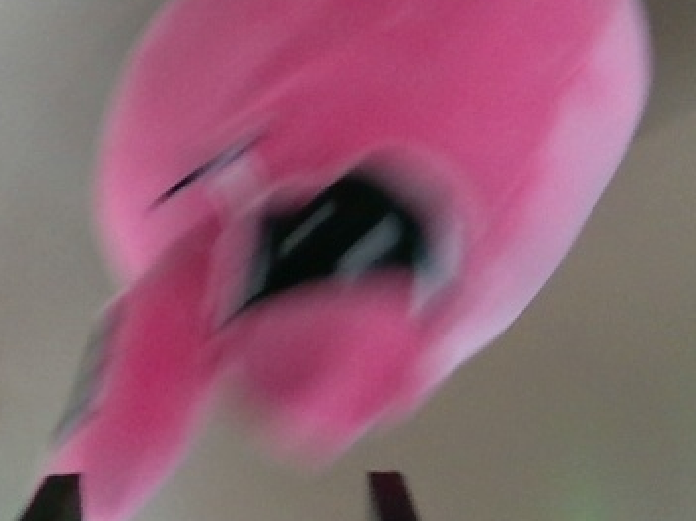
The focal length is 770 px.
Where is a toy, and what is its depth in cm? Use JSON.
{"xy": [407, 83], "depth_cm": 18.6}
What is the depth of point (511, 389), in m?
0.443
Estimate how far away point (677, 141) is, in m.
0.305
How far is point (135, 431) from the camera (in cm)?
16.5
